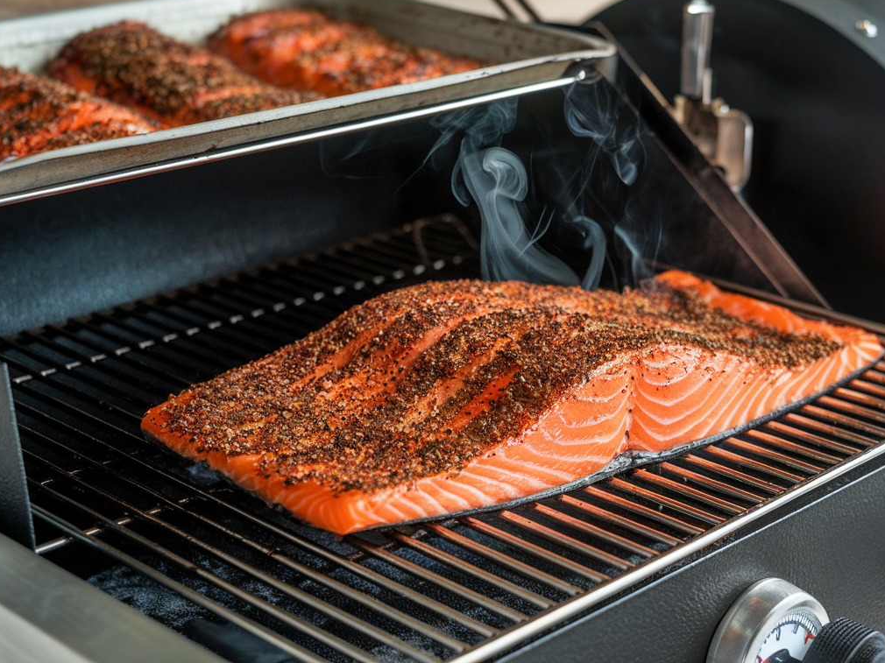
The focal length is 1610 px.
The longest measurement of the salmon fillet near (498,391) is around 34.0 cm.
